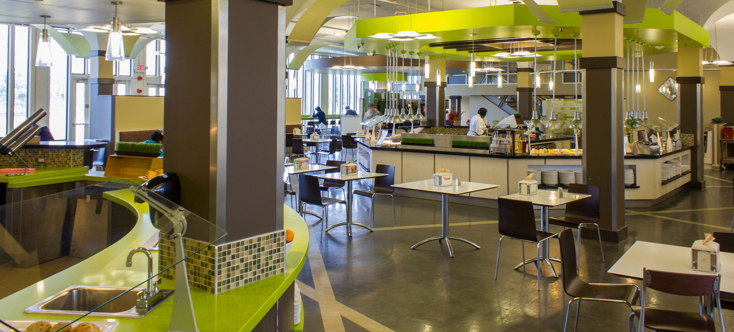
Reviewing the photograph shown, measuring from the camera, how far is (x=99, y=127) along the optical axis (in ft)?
38.9

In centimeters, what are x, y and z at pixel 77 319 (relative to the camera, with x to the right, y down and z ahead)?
(-73, 39, 127)

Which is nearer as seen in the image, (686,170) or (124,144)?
(124,144)

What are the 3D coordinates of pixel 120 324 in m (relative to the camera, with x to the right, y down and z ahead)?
(-0.89, 0.57, 1.81)

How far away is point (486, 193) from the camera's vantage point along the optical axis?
27.1 ft

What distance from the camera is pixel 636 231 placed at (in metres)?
6.64

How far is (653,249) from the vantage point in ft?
10.9

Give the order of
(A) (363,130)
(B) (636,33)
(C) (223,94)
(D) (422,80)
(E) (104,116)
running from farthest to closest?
(D) (422,80)
(A) (363,130)
(E) (104,116)
(B) (636,33)
(C) (223,94)

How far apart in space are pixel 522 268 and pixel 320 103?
21.5 meters

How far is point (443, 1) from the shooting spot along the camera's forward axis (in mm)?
11961

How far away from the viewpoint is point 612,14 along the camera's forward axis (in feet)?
19.8

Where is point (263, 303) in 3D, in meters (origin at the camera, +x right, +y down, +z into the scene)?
(-0.43, 0.57, 2.08)

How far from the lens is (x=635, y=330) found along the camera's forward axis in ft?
9.48

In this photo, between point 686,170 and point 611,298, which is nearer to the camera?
point 611,298

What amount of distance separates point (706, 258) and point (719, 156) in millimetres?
13914

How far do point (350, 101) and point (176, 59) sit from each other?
25.6 meters

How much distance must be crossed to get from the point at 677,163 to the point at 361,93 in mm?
19719

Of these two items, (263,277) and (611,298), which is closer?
(263,277)

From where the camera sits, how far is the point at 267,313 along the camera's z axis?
7.32 feet

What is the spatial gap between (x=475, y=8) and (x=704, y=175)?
26.7ft

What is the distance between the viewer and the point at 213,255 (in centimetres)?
216

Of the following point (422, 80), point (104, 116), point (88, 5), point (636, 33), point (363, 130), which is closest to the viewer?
point (88, 5)

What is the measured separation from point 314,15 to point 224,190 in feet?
21.6
